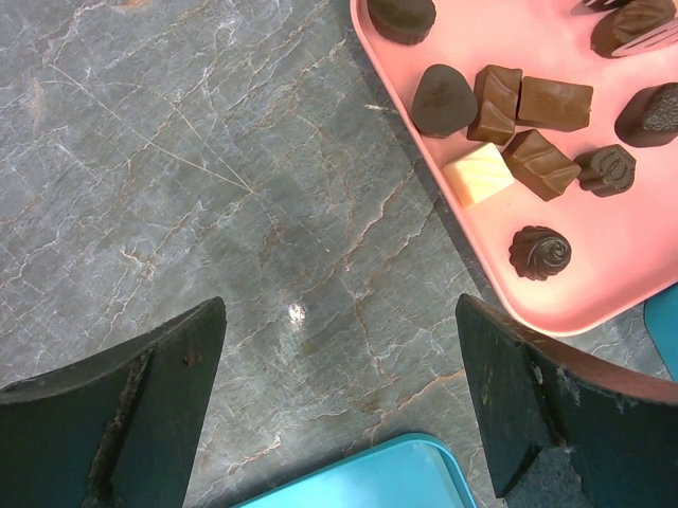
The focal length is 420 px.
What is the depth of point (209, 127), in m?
0.220
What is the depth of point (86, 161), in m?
0.220
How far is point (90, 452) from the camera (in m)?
0.070
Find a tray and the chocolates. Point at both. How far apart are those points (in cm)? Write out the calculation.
Tray: at (625, 265), depth ≈ 22.0 cm
Chocolates: at (498, 101), depth ≈ 20.3 cm
Gap in the image plane ≈ 11.0 cm
Depth gap = 22.0 − 20.3 = 1.7 cm
Straight-line distance = √(gap in the image plane² + depth gap²) = √(11.0² + 1.7²) = 11.1 cm
